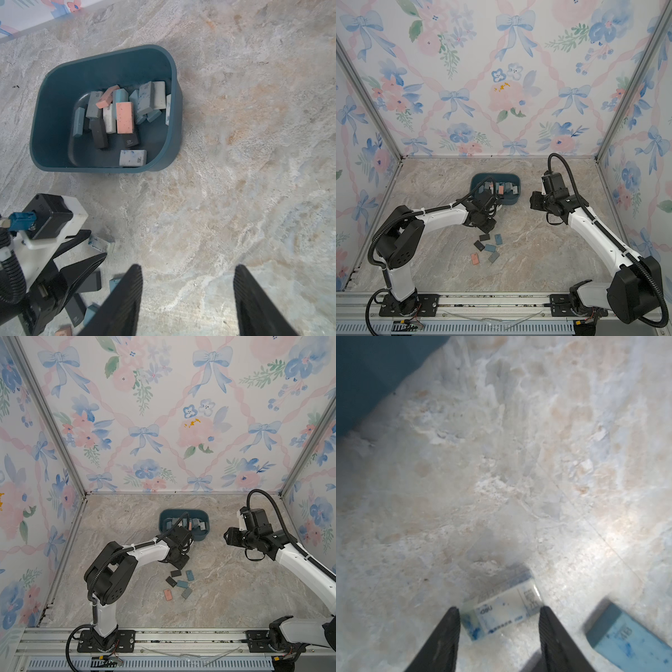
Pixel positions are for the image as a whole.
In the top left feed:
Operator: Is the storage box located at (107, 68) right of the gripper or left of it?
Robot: left
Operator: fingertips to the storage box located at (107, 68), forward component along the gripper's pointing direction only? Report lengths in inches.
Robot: 10.5 in
